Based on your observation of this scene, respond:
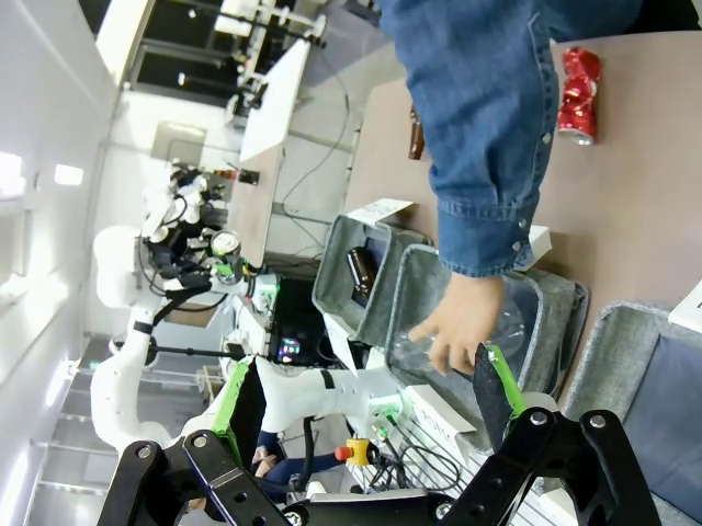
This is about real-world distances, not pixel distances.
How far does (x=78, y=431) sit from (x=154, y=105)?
4789mm

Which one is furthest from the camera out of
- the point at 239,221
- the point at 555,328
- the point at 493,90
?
the point at 239,221

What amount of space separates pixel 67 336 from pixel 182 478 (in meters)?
5.433

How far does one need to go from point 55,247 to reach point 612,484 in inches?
187.01

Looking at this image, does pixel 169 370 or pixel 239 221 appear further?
pixel 169 370

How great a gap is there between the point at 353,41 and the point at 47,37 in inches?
111.06

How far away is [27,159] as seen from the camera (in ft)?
7.839

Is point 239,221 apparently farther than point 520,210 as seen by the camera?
Yes

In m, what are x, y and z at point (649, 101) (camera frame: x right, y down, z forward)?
(0.360, -0.204, 0.355)

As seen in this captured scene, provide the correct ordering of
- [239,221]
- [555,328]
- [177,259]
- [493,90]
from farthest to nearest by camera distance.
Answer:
[239,221], [177,259], [555,328], [493,90]

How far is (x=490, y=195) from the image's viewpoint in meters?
0.351

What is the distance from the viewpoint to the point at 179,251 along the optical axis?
746mm

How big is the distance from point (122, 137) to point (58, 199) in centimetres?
231.7

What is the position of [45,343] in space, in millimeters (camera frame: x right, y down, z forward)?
(-3163, 753, 3241)

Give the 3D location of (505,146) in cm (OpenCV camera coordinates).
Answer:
(13.5, -10.9, 32.3)

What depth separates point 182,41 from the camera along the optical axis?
537.4 centimetres

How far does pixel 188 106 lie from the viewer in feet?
18.557

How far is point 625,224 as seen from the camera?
0.391 m

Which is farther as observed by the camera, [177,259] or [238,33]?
[238,33]

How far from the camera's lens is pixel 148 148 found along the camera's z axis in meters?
5.490

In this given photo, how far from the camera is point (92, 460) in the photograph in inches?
117.61

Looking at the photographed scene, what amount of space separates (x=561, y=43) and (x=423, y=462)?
0.884 meters

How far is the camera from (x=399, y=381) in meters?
0.618
